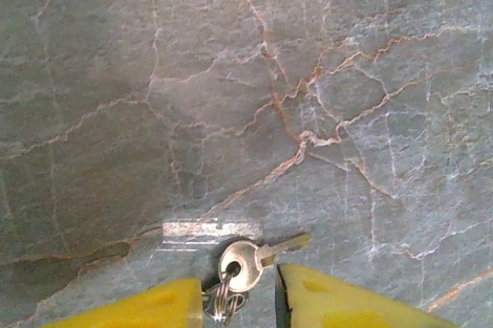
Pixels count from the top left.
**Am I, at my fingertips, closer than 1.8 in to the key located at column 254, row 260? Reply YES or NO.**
YES

